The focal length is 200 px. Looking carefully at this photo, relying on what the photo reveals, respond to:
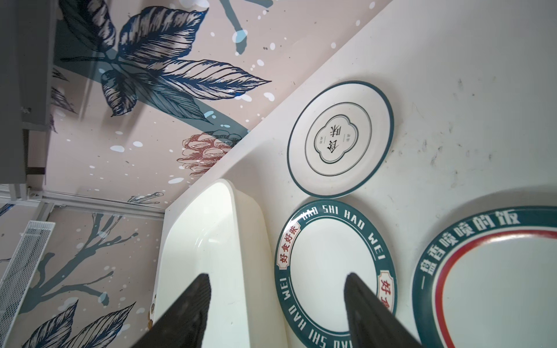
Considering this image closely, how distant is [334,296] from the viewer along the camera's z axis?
0.254m

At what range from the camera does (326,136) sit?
0.337 meters

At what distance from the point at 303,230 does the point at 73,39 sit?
0.486 metres

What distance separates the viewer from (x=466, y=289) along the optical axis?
17.9 centimetres

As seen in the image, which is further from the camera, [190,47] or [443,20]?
[190,47]

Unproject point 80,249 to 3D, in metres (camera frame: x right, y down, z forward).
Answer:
(-0.684, 0.256, 0.674)

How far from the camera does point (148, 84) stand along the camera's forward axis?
40.9 centimetres

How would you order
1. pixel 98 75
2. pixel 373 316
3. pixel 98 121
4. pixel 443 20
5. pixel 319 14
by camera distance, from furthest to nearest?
pixel 98 121 → pixel 98 75 → pixel 319 14 → pixel 443 20 → pixel 373 316

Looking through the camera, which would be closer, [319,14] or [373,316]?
[373,316]

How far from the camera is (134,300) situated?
2.364ft

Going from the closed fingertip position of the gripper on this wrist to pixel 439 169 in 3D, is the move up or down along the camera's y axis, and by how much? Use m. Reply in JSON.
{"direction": "up", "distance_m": 0.052}

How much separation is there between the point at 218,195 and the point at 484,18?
46.5 centimetres

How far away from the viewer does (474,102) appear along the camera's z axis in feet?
0.686

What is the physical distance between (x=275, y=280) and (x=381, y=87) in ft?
1.053

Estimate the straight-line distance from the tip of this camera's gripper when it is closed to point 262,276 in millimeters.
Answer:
223

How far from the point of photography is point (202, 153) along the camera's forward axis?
607mm

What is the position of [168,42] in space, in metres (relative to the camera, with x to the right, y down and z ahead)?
(-0.196, -0.216, 0.350)

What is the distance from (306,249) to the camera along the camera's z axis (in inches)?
11.84

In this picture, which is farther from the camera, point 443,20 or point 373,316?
point 443,20

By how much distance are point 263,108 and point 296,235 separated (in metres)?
0.304

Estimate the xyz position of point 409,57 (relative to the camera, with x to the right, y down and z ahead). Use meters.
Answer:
(0.184, -0.148, 0.270)

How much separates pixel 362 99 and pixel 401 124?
0.074 meters

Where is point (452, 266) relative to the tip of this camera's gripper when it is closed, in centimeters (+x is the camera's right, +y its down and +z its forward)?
(16.7, 3.5, 9.0)

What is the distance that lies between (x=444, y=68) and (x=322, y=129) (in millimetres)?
172

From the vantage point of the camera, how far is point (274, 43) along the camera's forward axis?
0.368 metres

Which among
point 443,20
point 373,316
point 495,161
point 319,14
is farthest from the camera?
point 319,14

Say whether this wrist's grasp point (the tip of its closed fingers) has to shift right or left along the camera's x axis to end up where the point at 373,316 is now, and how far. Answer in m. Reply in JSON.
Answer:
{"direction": "right", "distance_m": 0.034}
